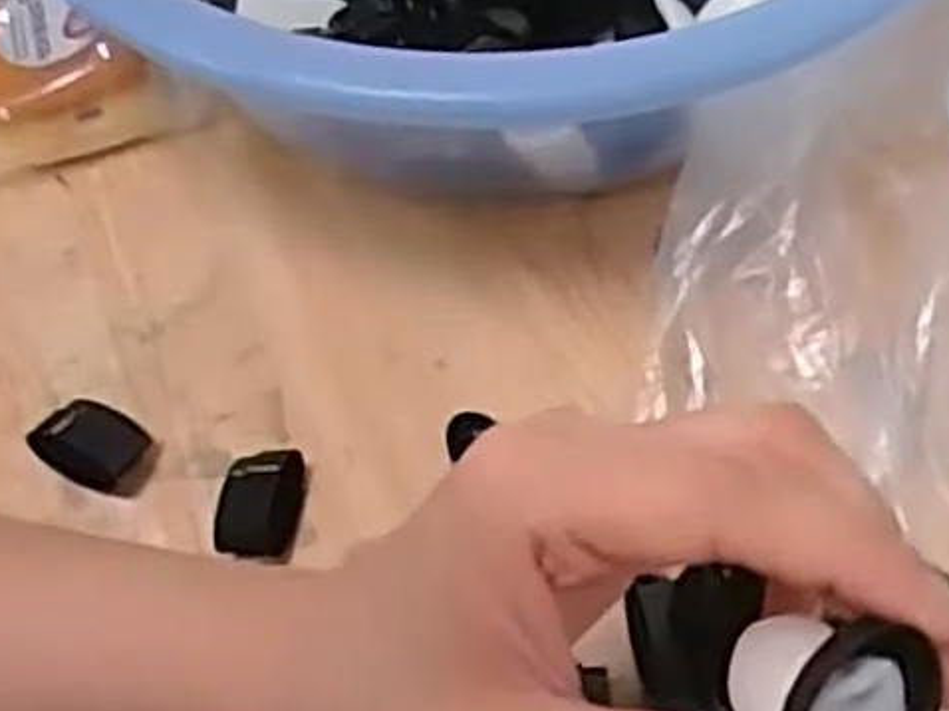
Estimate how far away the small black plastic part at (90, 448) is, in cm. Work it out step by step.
Endpoints: (35, 425), (146, 480)
Actual span ≈ 3.8 cm
Apparent span = √((146 − 35)² + (480 − 425)²) = 124 px
Focal length ≈ 1310 px
Depth = focal length × actual span / apparent span = 1310 × 3.8 / 124 = 40.1 cm
